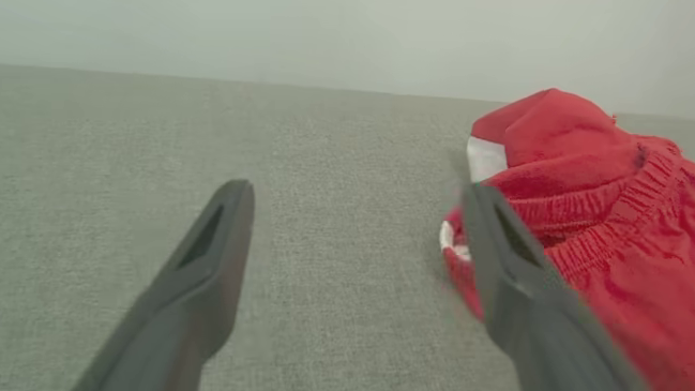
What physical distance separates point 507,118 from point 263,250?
0.17m

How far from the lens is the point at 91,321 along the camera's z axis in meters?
0.21

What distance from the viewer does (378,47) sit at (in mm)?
628

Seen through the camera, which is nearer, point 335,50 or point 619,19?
point 335,50

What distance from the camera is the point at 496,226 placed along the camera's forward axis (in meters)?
0.10

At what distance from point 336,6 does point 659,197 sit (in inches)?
17.21

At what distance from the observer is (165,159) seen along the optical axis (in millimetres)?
304

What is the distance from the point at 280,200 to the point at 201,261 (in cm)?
20.7

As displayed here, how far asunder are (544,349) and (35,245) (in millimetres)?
232

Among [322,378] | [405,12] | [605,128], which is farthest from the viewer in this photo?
[405,12]

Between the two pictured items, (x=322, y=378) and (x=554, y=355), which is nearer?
(x=554, y=355)

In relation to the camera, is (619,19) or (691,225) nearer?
(691,225)

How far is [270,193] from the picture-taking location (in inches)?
11.63

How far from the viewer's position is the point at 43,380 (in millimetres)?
186

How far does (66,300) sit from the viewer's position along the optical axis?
213mm

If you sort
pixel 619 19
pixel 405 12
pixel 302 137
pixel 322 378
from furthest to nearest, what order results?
pixel 619 19, pixel 405 12, pixel 302 137, pixel 322 378

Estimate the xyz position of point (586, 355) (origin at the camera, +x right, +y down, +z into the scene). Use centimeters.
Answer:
(3.3, 2.2, 7.1)

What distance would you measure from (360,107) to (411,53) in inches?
10.01

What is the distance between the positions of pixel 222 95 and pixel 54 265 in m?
0.20

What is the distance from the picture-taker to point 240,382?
202mm

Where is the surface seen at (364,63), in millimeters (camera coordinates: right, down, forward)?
(21, -163, 635)

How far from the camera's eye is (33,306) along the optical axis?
20.8 centimetres

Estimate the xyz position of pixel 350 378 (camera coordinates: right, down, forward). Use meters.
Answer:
(0.001, 0.075, 0.214)
